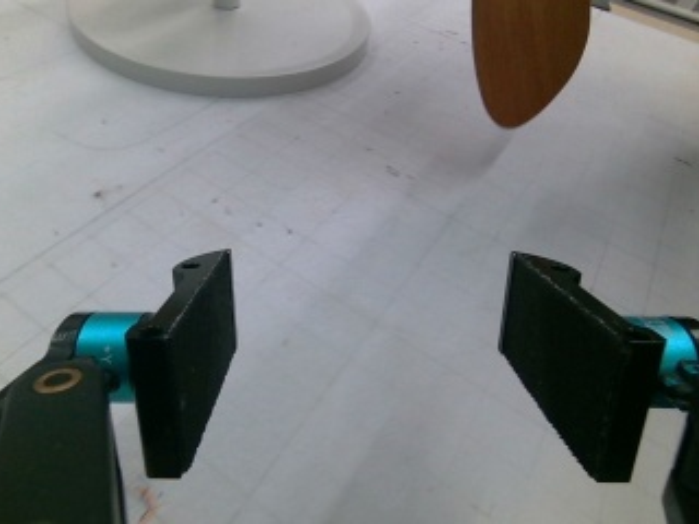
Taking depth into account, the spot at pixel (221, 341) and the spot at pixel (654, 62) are forty-seven centimetres apart.
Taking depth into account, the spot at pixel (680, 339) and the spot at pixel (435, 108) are twenty-five centimetres apart.
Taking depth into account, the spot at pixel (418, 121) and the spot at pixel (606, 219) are twelve centimetres apart.
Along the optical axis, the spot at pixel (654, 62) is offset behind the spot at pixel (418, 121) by twelve centimetres.
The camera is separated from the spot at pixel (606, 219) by twenty-six centimetres.
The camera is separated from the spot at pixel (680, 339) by eight centimetres.
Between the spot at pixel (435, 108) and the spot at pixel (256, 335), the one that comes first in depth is the spot at pixel (256, 335).
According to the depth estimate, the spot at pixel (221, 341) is ten centimetres from the camera.
